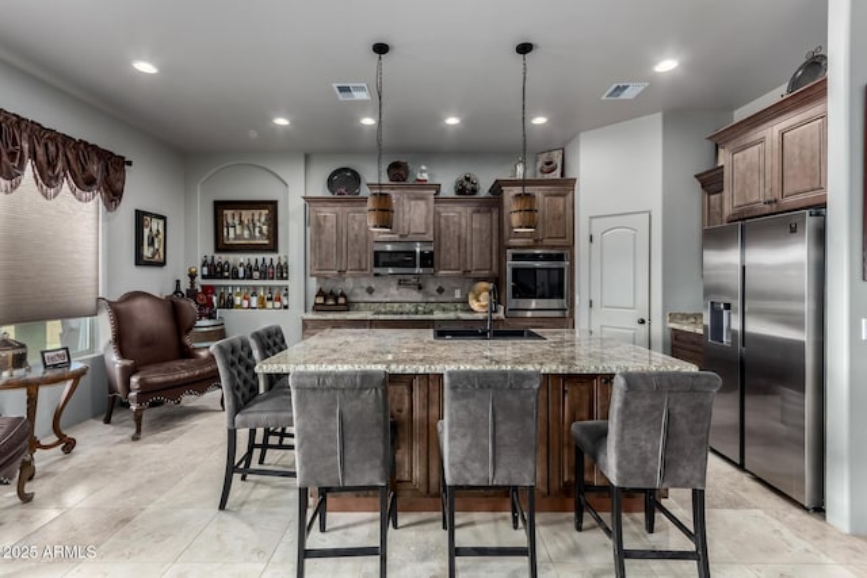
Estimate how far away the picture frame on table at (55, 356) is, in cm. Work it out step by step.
Edge pixels: (41, 361), (70, 356)
Physical size ≈ 20.7 cm
Apparent size = √((70 - 41)² + (361 - 356)²) = 29 px
Focal length ≈ 450 px
Depth = focal length × physical size / apparent size = 450 × 20.7 / 29 = 321.2 cm
